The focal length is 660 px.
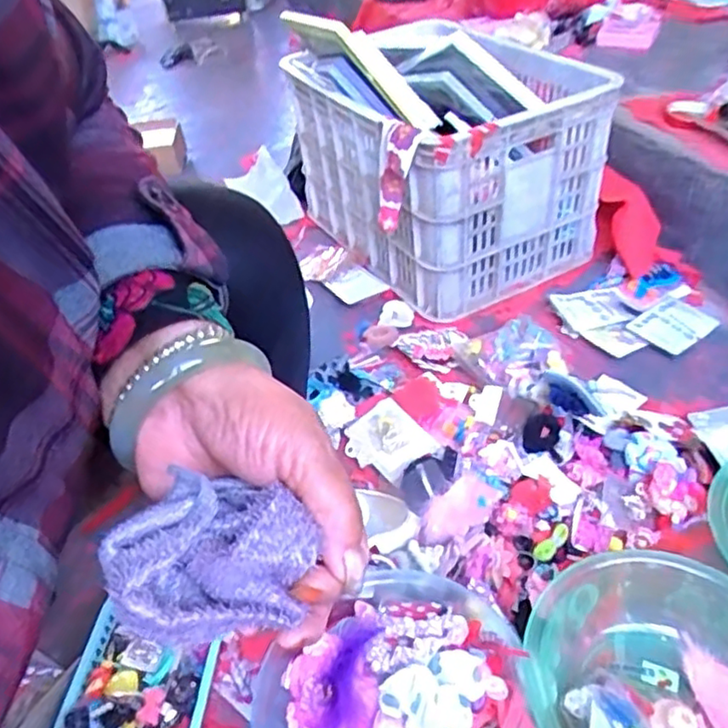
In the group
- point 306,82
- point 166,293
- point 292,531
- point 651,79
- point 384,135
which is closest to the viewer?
point 292,531

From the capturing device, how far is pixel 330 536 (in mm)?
249

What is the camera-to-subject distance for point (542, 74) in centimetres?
102.3

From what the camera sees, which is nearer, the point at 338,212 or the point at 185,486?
the point at 185,486

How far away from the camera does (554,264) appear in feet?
3.62

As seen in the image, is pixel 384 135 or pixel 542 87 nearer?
pixel 384 135

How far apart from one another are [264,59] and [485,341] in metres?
2.08

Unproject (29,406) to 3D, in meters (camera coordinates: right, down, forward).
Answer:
(-0.120, 0.015, 0.235)

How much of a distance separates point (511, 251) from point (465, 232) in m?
0.11

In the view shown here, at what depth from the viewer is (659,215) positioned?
1109 mm

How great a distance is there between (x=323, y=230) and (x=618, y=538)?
850 millimetres

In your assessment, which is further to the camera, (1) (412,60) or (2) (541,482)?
(1) (412,60)

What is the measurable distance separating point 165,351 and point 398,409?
0.62 metres

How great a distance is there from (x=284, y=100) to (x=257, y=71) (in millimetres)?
367

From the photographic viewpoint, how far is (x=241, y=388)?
26.6 centimetres

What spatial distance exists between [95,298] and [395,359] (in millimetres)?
720

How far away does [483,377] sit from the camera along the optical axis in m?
0.91

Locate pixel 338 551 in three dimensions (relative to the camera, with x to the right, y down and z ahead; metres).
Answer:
(-0.010, 0.071, 0.250)

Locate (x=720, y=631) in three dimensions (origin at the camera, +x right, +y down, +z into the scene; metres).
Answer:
(0.330, 0.248, 0.608)

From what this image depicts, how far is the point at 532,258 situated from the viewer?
1.07m

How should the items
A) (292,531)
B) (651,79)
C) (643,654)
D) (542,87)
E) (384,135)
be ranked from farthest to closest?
(651,79)
(542,87)
(384,135)
(643,654)
(292,531)

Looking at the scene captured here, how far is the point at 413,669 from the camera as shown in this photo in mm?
531

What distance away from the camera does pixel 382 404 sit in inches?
35.11
